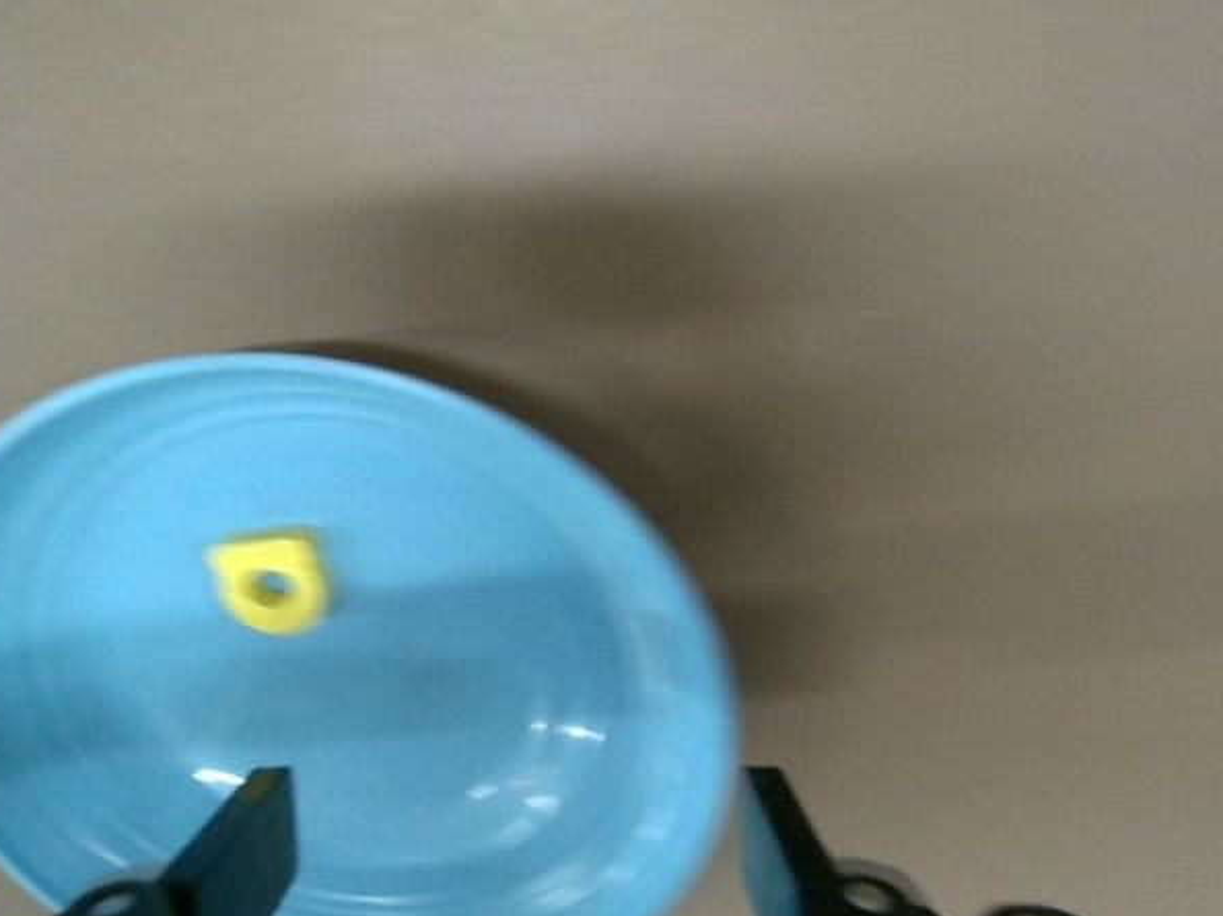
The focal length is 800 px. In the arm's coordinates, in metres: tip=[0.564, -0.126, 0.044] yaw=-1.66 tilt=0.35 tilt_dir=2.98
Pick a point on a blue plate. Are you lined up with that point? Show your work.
Blue plate: at (503, 719)
Going straight down, the gripper lands at: (533, 656)
Offset right in the image ≈ -0.008 m
Offset up in the image ≈ -0.020 m
Image right, in the arm's axes = (cos(yaw), sin(yaw)) = (cos(-1.66), sin(-1.66)) = (-0.089, -0.996)
Image up, in the arm's axes = (-sin(yaw), cos(yaw)) = (0.996, -0.089)
Move = offset right × image right + offset up × image up = -0.008 × (-0.089, -0.996) + (-0.020) × (0.996, -0.089) = (-0.019, 0.010) m
New position = tip + move = (0.564, -0.126) + (-0.019, 0.010) = (0.545, -0.116) m
Length of the move = √((-0.019)² + 0.010²) = 0.021 m
Lined up (within 0.02 m)? 0.021 ≥ 0.02, so no
